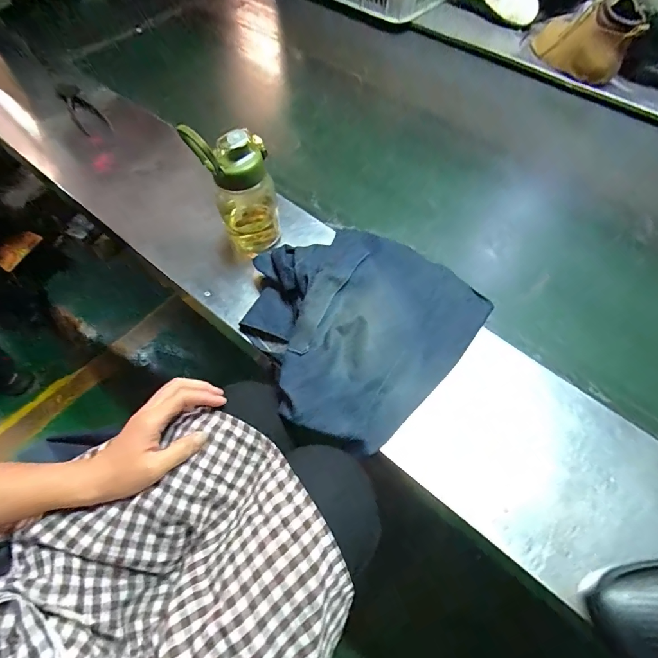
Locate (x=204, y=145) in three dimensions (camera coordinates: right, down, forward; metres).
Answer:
(-0.148, -0.218, 0.452)

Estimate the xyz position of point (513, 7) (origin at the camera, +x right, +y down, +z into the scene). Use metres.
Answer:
(0.483, -0.841, 0.995)

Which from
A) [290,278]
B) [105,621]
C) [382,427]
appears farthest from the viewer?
[290,278]

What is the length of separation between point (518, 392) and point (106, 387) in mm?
1280

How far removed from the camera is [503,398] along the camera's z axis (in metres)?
0.524

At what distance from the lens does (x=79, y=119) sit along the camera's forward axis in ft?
2.683

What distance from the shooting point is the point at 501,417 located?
1.685 feet

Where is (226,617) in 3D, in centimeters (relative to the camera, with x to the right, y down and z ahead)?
(-8.8, 24.8, 32.7)

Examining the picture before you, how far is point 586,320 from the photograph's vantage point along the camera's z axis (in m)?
0.618

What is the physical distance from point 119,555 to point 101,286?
1.265m

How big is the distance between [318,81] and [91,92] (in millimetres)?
703

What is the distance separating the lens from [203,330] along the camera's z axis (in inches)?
54.14

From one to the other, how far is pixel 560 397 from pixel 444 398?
0.528 feet

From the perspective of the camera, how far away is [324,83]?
0.840m

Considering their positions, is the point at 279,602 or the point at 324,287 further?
the point at 324,287

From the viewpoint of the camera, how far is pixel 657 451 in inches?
19.17

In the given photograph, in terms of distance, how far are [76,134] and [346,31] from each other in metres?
0.701

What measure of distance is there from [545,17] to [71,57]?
1.245 metres

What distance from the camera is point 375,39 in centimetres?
91.5

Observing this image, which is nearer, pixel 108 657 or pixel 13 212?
pixel 108 657

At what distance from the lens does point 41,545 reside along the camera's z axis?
14.10 inches

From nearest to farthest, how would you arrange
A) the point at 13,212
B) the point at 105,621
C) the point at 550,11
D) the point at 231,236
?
the point at 105,621 → the point at 231,236 → the point at 550,11 → the point at 13,212

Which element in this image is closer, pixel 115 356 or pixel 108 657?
pixel 108 657
